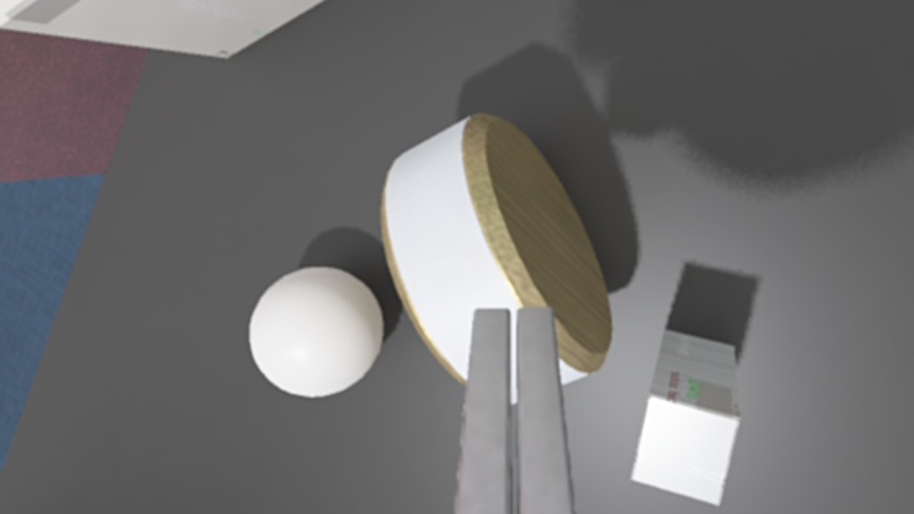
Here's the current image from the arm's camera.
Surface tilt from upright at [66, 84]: 0°
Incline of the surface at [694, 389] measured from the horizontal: 90°
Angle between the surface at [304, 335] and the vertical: 65°
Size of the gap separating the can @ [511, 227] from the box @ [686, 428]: 15 millimetres
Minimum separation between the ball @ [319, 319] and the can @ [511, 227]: 46 millimetres
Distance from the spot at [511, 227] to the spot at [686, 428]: 73 millimetres
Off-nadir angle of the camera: 24°
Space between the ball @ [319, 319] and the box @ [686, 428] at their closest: 100 millimetres
